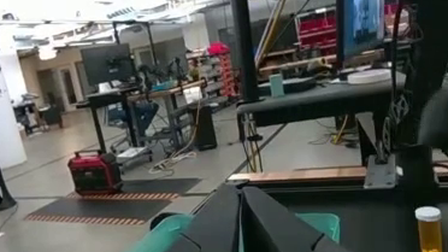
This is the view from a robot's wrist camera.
Question: left/right distance from the fingertips to the white cap at [426, 214]
Report lengths in centimeters.
Answer: right 25.3 cm

Question: How much more must the gripper move forward for its fingers to be level with the white cap at [426, 214] (centimeters)?
Answer: approximately 30.5 cm

Question: Does pointing the jaws straight at the white cap at [426, 214] require an upward or a downward shift in the gripper camera image?
Answer: down

